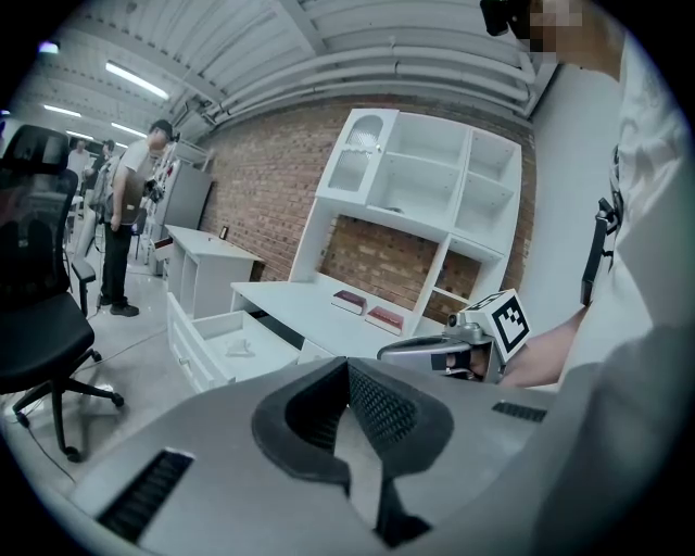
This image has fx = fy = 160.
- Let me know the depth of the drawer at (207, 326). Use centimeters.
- roughly 49.4 centimeters
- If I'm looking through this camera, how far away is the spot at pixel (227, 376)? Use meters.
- roughly 0.237 meters
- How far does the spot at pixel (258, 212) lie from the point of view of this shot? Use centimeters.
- roughly 143.2 centimeters
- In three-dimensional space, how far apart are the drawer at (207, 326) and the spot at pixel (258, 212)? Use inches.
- roughly 51.0 inches
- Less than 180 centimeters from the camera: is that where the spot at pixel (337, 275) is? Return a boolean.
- true
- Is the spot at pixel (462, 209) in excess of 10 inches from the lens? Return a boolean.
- true
